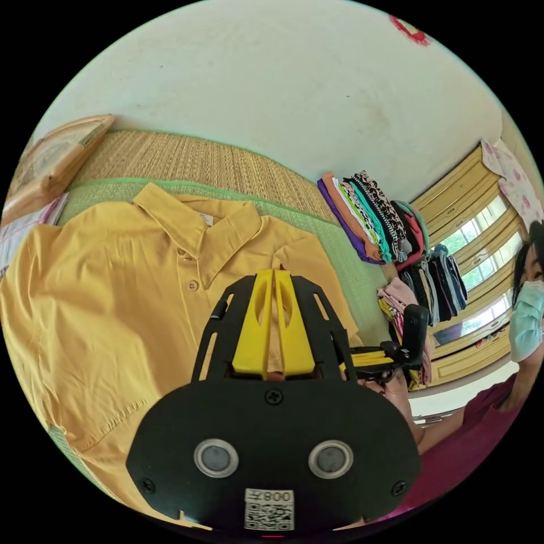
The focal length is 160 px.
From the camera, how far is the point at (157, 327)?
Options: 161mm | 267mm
161mm
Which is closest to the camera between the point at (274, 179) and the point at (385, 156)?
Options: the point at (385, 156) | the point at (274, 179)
the point at (274, 179)
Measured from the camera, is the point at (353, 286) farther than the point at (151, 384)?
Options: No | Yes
Yes
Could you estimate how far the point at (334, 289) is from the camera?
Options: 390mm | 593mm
390mm
